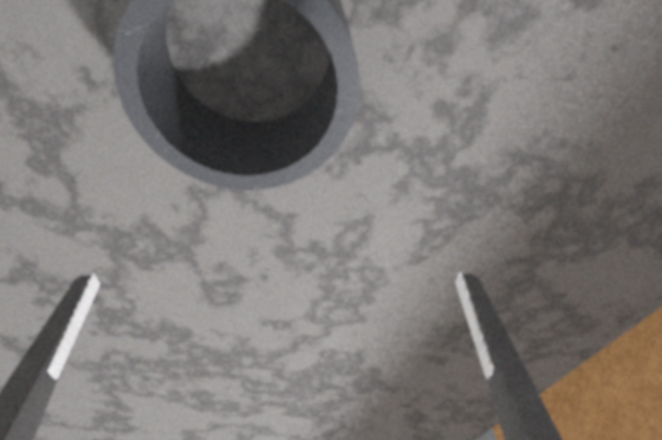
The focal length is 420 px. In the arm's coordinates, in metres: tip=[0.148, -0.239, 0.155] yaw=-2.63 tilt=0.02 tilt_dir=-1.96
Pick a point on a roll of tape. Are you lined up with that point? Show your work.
Roll of tape: pixel (205, 129)
Spot straight below the gripper: (284, 88)
Gap right in the picture ≈ -0.038 m
Gap up in the picture ≈ -0.011 m
Picture right, in the arm's axes = (cos(yaw), sin(yaw)) = (cos(-2.63), sin(-2.63)) = (-0.872, -0.490)
Picture up, in the arm's axes = (-sin(yaw), cos(yaw)) = (0.490, -0.872)
Move = gap right · picture right + gap up · picture up = -0.038 · (-0.872, -0.490) + (-0.011) · (0.490, -0.872) = (0.028, 0.028) m
New position = tip + move = (0.148, -0.239) + (0.028, 0.028) = (0.176, -0.211) m
Distance to move = √(0.028² + 0.028²) = 0.040 m
Lined up (within 0.02 m)? 0.040 ≥ 0.02, so no
